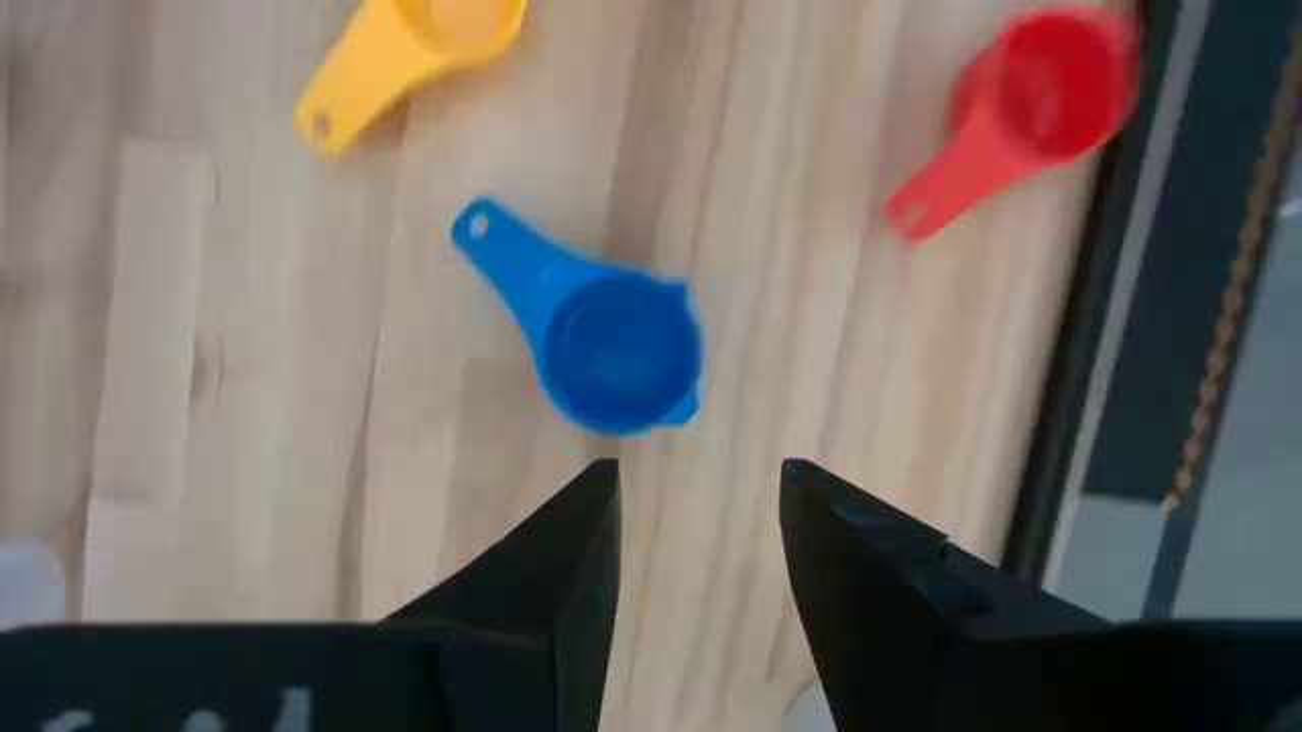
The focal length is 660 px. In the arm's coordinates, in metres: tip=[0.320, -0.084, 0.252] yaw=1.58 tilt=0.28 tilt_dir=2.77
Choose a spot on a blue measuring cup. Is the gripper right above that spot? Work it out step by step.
Blue measuring cup: pixel (603, 316)
Spot straight below the gripper: (617, 360)
Error right in the picture: about -0.008 m
Error up in the picture: about 0.023 m
Picture right, in the arm's axes = (cos(yaw), sin(yaw)) = (cos(1.58), sin(1.58)) = (-0.009, 1.000)
Picture up, in the arm's axes = (-sin(yaw), cos(yaw)) = (-1.000, -0.009)
Move = error right * picture right + error up * picture up = -0.008 * (-0.009, 1.000) + 0.023 * (-1.000, -0.009) = (-0.023, -0.008) m
New position = tip + move = (0.320, -0.084) + (-0.023, -0.008) = (0.297, -0.092) m
Distance to move = sqrt((-0.023)^2 + (-0.008)^2) = 0.024 m
Lined up (within 0.02 m)? 0.024 >= 0.02, so no
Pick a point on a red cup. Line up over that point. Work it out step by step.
Red cup: pixel (1050, 82)
Spot straight below the gripper: (617, 360)
Error right in the picture: about 0.239 m
Error up in the picture: about 0.152 m
Picture right, in the arm's axes = (cos(yaw), sin(yaw)) = (cos(1.58), sin(1.58)) = (-0.009, 1.000)
Picture up, in the arm's axes = (-sin(yaw), cos(yaw)) = (-1.000, -0.009)
Move = error right * picture right + error up * picture up = 0.239 * (-0.009, 1.000) + 0.152 * (-1.000, -0.009) = (-0.154, 0.238) m
New position = tip + move = (0.320, -0.084) + (-0.154, 0.238) = (0.166, 0.154) m
Distance to move = sqrt((-0.154)^2 + 0.238^2) = 0.283 m
Lined up before the move (within 0.02 m)? 0.283 >= 0.02, so no
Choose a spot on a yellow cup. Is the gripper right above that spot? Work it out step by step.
Yellow cup: pixel (413, 39)
Spot straight below the gripper: (617, 360)
Error right in the picture: about -0.096 m
Error up in the picture: about 0.150 m
Picture right, in the arm's axes = (cos(yaw), sin(yaw)) = (cos(1.58), sin(1.58)) = (-0.009, 1.000)
Picture up, in the arm's axes = (-sin(yaw), cos(yaw)) = (-1.000, -0.009)
Move = error right * picture right + error up * picture up = -0.096 * (-0.009, 1.000) + 0.150 * (-1.000, -0.009) = (-0.149, -0.097) m
New position = tip + move = (0.320, -0.084) + (-0.149, -0.097) = (0.171, -0.181) m
Distance to move = sqrt((-0.149)^2 + (-0.097)^2) = 0.178 m
Lined up (within 0.02 m)? 0.178 >= 0.02, so no
